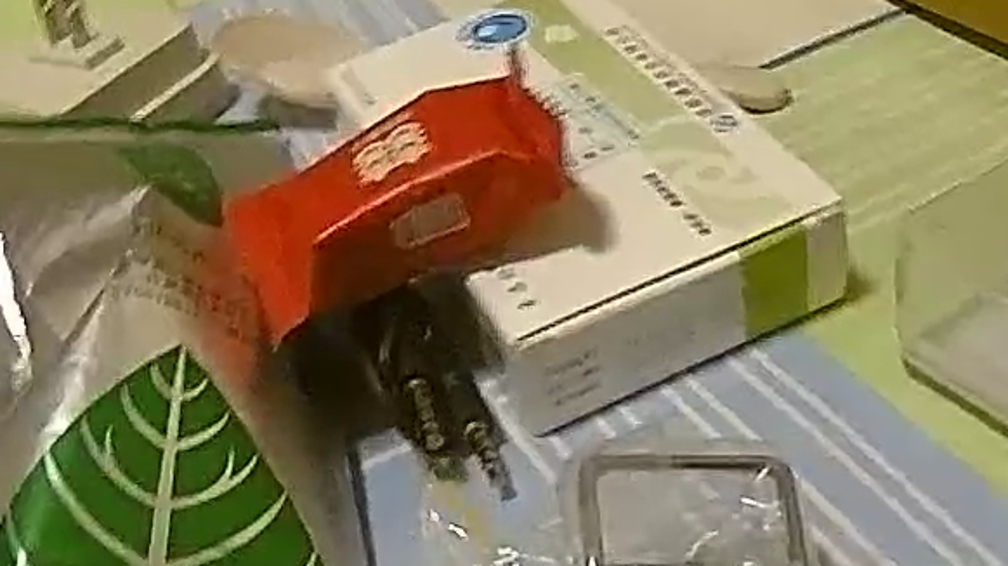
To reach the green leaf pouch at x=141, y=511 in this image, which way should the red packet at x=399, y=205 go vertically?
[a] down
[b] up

a

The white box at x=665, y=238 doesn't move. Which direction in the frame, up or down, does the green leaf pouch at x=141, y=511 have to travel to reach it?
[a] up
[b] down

a

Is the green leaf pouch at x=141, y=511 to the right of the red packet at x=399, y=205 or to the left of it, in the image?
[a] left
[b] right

a

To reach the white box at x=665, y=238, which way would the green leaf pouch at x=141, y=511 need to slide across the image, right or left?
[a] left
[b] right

b

